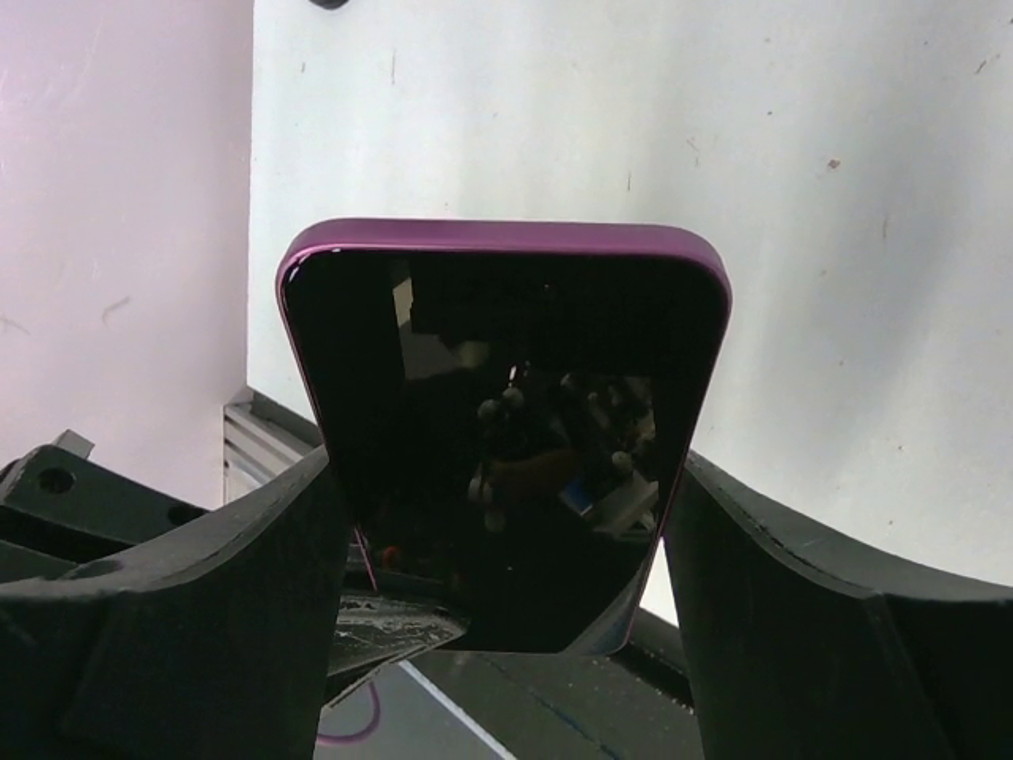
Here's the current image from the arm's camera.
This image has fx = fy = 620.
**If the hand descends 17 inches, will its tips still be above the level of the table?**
Nope.

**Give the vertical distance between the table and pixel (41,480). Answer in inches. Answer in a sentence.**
Its height is 10.5 inches.

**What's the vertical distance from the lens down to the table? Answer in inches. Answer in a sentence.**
The camera is at 11.6 inches.

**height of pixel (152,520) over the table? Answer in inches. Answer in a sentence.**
It's 9.6 inches up.

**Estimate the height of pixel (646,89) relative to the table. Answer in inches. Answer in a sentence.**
Its height is 0.0 inches.

